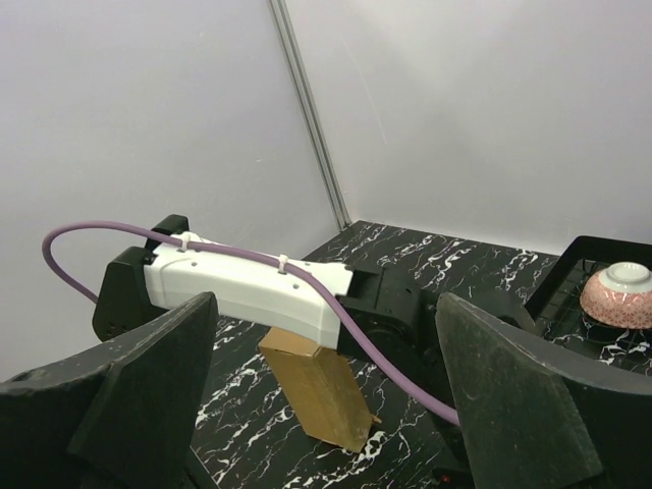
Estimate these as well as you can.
point <90, 254> vs point <213, 177> farther	Point <213, 177>
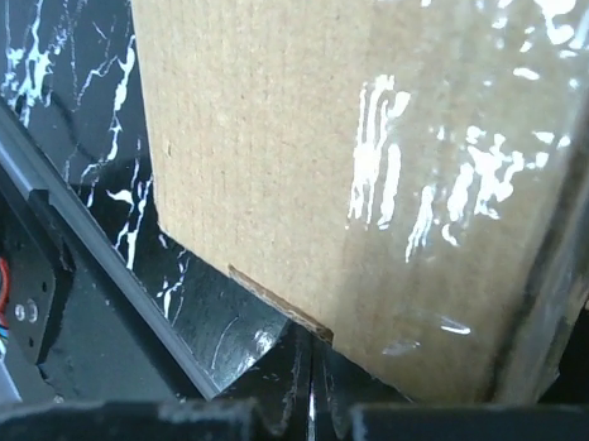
point <350, 370> vs point <539, 217> farther	Point <350, 370>
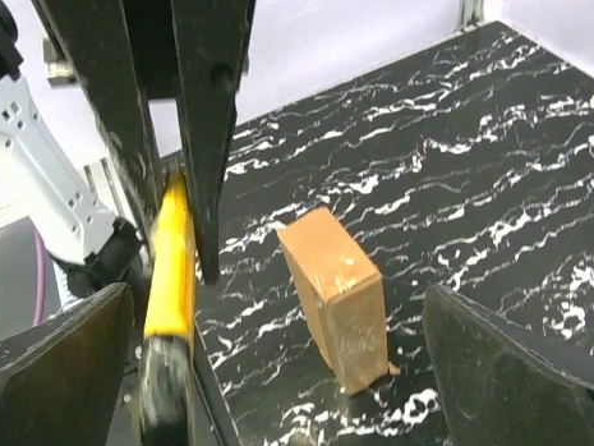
point <417, 81> vs point <230, 331> farther	Point <417, 81>
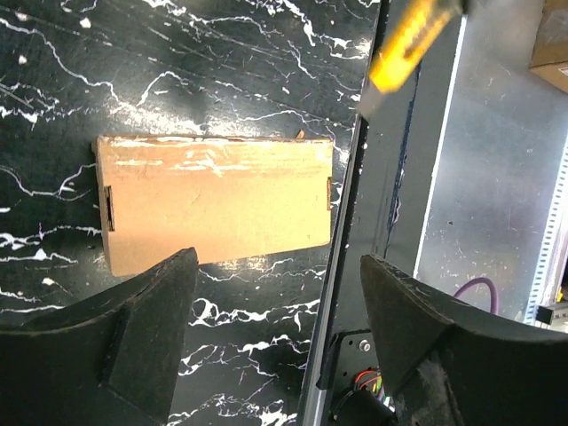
point <527, 390> vs point <223, 299> farther	Point <223, 299>
